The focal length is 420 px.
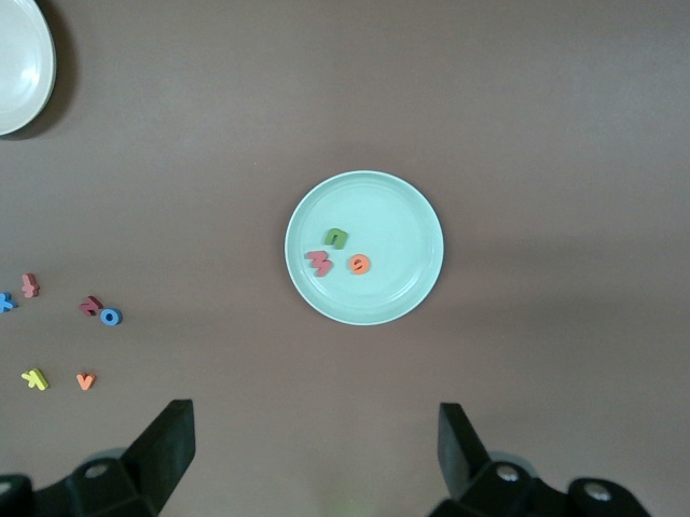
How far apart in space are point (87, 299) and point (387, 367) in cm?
43.1

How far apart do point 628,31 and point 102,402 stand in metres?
0.851

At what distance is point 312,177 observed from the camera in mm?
531

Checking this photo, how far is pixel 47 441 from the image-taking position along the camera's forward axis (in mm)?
640

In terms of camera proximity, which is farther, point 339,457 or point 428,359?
point 339,457

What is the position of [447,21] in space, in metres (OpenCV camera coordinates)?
(0.117, -0.280, 0.484)

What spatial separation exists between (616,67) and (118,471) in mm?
603

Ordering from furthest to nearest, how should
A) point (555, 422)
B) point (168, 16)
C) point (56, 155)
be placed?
point (555, 422), point (56, 155), point (168, 16)

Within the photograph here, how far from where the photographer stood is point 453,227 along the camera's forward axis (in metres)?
0.537

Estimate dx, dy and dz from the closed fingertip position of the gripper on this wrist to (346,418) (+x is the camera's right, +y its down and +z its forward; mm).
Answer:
(9, 170, 441)

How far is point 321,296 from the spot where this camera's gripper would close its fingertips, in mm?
391

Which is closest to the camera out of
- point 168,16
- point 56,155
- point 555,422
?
point 168,16

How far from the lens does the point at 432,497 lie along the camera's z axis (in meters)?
0.627

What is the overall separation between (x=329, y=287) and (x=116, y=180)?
1.024 ft

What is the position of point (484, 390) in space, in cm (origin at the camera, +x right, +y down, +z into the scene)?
(19.2, 18.3, 58.4)

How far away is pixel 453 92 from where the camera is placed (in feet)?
1.641

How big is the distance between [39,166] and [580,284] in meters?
0.730

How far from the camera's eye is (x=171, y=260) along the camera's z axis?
0.564 metres

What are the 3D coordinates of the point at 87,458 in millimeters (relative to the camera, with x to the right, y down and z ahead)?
(-405, 309, 644)

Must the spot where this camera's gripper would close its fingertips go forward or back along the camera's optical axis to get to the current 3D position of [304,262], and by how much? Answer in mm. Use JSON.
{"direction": "forward", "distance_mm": 382}

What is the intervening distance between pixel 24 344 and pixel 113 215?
0.812ft

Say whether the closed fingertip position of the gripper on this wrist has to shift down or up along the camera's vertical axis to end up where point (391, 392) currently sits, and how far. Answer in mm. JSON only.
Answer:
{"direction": "down", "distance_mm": 128}

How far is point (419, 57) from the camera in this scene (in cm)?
49.3

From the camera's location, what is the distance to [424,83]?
1.639ft

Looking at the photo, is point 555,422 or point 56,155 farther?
point 555,422

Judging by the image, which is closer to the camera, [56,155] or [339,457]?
[56,155]

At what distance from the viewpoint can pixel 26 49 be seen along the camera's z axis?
507 mm
